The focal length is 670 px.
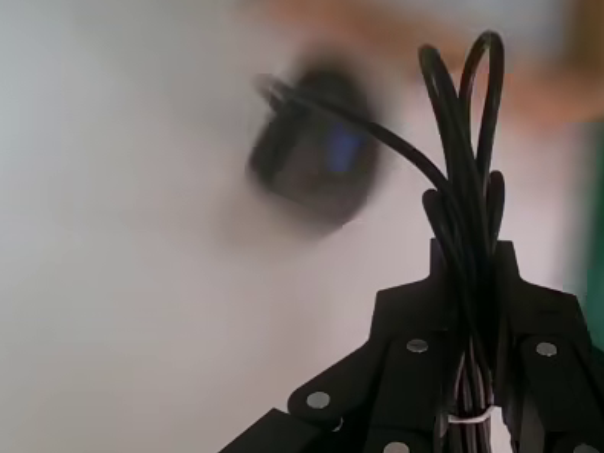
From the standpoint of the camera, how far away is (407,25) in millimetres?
293

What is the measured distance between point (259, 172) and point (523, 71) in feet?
0.429

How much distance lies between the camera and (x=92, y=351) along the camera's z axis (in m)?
0.271

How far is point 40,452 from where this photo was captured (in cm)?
26.4

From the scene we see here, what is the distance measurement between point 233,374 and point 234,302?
29 millimetres

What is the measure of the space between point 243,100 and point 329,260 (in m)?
0.077

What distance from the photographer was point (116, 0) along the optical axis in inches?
11.20

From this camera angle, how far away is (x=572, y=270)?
12.95 inches

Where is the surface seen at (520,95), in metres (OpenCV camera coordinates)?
(0.105, -0.063, 0.309)

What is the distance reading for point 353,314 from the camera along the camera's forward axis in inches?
11.70

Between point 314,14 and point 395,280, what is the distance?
4.82 inches

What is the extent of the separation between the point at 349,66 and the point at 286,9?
0.036 metres

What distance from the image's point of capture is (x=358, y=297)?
11.73 inches

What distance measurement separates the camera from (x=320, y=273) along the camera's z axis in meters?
0.295

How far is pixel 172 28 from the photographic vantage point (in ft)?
0.948

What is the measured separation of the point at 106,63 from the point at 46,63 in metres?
0.021

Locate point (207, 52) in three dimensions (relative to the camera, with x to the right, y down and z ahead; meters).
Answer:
(-0.037, -0.072, 0.292)

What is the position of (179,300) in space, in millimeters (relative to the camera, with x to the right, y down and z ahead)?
(-47, 30, 280)
